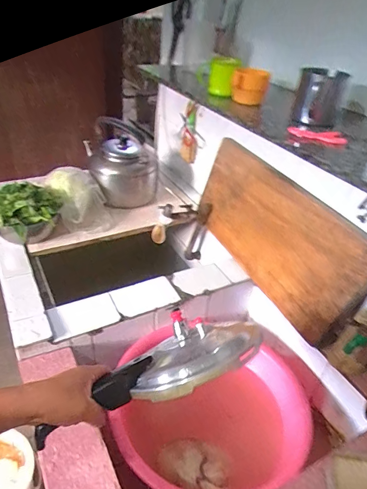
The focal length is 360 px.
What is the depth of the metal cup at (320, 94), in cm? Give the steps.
Edges: (326, 69), (312, 127)
Actual span ≈ 11.3 cm
Apparent span = √((326 − 312)² + (127 − 69)²) = 60 px
Distance = focal length × actual span / apparent span = 360 × 11.3 / 60 = 67.8 cm
